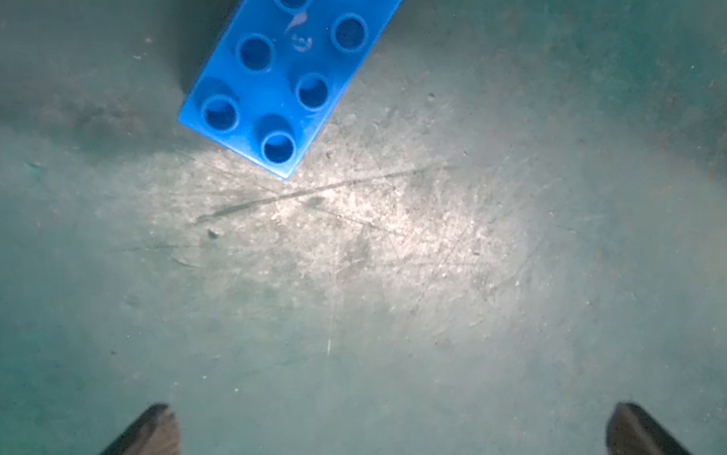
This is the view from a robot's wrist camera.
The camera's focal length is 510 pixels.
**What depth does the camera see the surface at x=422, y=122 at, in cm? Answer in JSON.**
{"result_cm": 15.3}

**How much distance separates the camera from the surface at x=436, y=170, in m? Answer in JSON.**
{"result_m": 0.162}

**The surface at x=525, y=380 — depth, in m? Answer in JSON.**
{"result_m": 0.216}

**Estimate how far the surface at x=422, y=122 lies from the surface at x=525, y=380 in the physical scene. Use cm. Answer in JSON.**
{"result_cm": 12.0}

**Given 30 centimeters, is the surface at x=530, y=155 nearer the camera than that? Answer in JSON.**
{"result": true}

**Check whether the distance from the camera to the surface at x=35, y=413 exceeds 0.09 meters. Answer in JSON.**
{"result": true}

